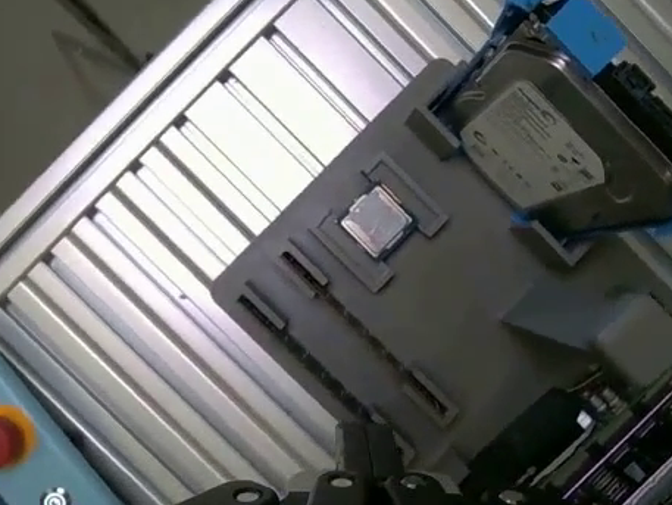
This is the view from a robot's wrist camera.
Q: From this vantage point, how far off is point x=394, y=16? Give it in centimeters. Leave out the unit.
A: 36.9
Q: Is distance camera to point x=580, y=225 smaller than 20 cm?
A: no
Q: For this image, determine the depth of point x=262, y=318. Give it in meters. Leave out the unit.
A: 0.337
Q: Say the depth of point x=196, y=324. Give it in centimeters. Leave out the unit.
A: 36.3
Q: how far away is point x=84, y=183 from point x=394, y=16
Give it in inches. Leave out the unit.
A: 8.6
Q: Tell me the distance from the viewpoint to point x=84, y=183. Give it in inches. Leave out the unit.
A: 14.2
